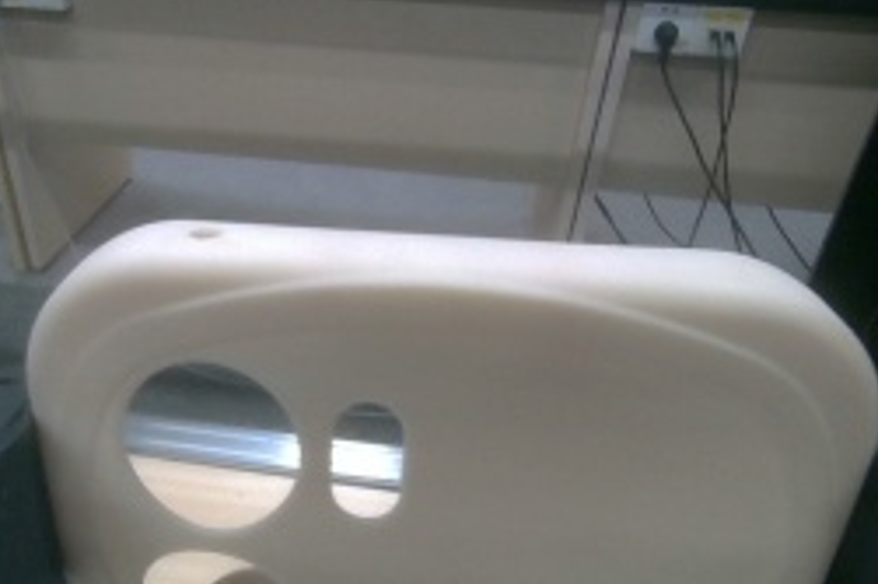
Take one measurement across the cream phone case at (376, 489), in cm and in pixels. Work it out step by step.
True size ≈ 8.1 cm
Edge pixels: (50, 489), (858, 489)
Apparent size = 858 - 50 = 808 px
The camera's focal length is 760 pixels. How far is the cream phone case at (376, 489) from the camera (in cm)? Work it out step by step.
Distance from the camera = focal length · true size / apparent size = 760 · 8.1 / 808 = 7.6 cm
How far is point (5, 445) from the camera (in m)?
0.075
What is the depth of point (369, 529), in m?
0.078
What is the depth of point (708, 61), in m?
1.282
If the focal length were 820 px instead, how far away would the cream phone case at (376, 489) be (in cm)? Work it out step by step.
Distance from the camera = focal length · true size / apparent size = 820 · 8.1 / 808 = 8.2 cm
